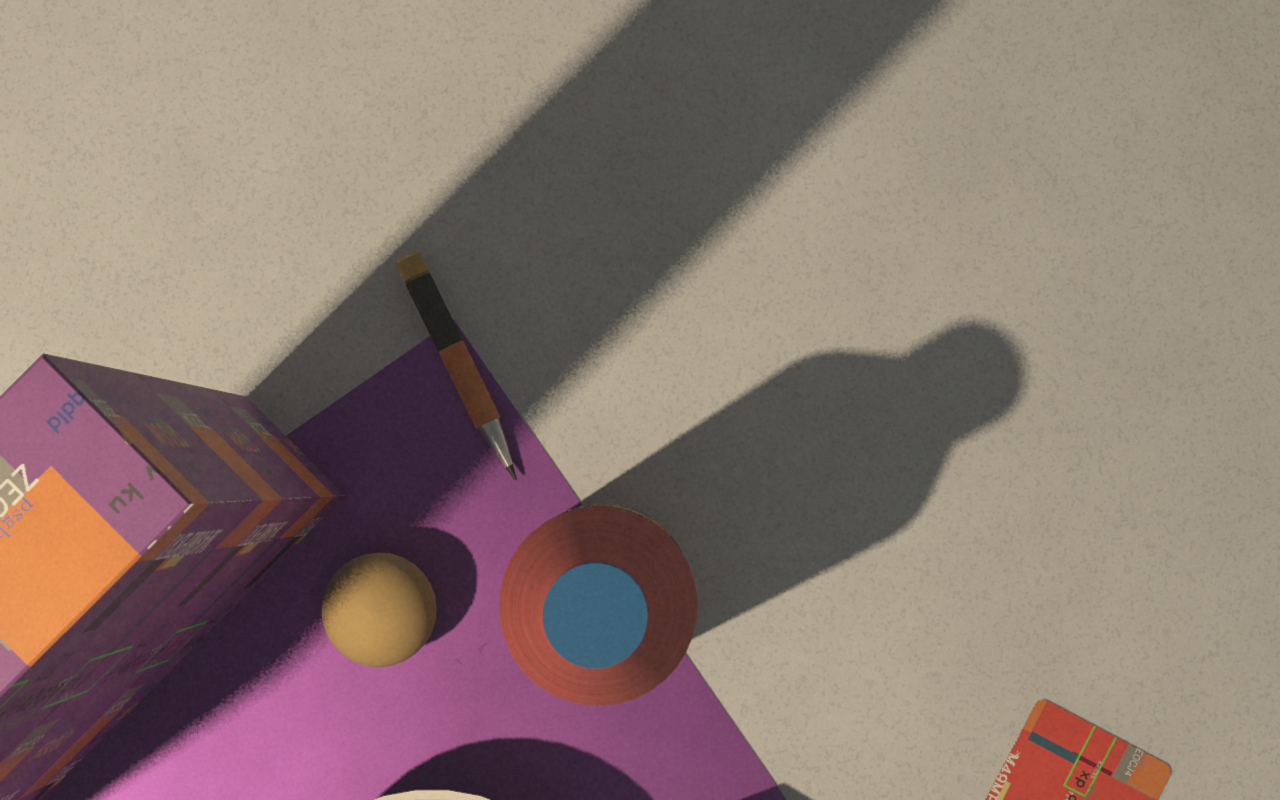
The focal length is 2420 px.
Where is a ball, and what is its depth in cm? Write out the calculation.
Pixel: (378, 610)
Edge pixels: (338, 650), (419, 569)
Size in the image = √((419 − 338)² + (650 − 569)²) = 115 px
True size ≈ 3.9 cm
Depth = focal length × true size ÷ size in the image = 2420 × 3.9 ÷ 115 = 82.1 cm
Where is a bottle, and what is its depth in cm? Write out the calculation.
Pixel: (598, 605)
Edge pixels: (553, 517), (642, 694)
Size in the image = √((642 − 553)² + (694 − 517)²) = 198 px
True size ≈ 6.0 cm
Depth = focal length × true size ÷ size in the image = 2420 × 6.0 ÷ 198 = 73.3 cm
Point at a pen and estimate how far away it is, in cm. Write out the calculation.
Pixel: (454, 354)
Edge pixels: (406, 255), (515, 479)
Size in the image = √((515 − 406)² + (479 − 255)²) = 249 px
True size ≈ 8.8 cm
Depth = focal length × true size ÷ size in the image = 2420 × 8.8 ÷ 249 = 85.5 cm
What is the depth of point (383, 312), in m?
0.867
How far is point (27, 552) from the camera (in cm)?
56.9
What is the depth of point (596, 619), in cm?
68.8
